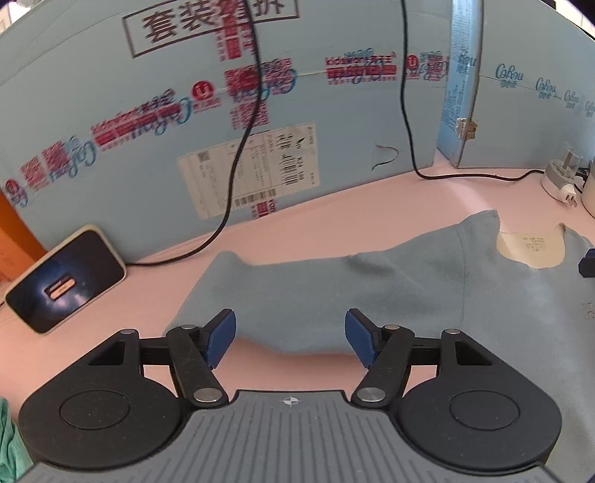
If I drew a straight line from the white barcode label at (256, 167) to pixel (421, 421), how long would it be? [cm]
Approximately 23.5 centimeters.
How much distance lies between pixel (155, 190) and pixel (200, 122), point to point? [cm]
Approximately 7.3 centimeters.
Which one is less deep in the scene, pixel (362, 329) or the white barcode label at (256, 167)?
Pixel (362, 329).
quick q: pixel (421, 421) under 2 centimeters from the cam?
No.
